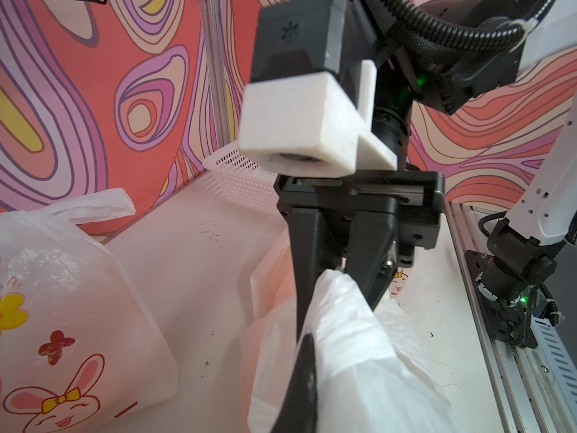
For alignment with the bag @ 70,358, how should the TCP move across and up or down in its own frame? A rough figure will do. left 23 cm; down 13 cm
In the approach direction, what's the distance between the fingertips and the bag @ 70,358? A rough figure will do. 9 cm
